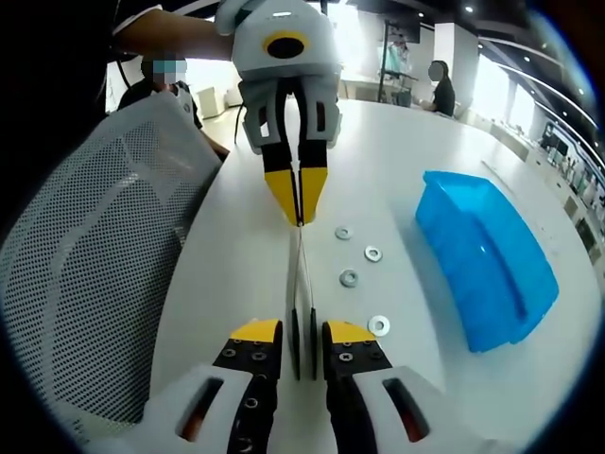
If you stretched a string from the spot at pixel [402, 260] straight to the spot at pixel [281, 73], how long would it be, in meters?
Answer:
0.179 m
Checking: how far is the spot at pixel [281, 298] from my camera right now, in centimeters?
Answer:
13.7 cm
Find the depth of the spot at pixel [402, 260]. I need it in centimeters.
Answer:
15.5 cm
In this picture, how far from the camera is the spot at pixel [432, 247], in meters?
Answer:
0.159 m
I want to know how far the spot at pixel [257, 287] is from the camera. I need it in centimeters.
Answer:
14.2 cm
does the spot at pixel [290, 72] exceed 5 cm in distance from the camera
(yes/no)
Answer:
Yes
